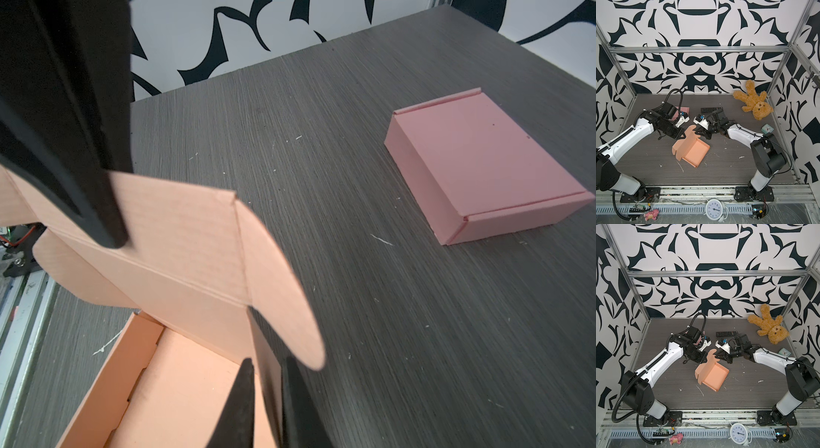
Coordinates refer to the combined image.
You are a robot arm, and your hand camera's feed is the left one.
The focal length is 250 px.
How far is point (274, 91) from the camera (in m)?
0.446
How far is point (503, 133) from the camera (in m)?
0.251
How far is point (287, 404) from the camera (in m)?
0.071
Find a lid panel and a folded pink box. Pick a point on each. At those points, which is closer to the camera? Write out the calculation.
Lid panel: pixel (179, 241), depth ≈ 8.2 cm
Folded pink box: pixel (485, 168), depth ≈ 23.6 cm
Compare the depths: 8.2 < 23.6
Closer to the camera: lid panel
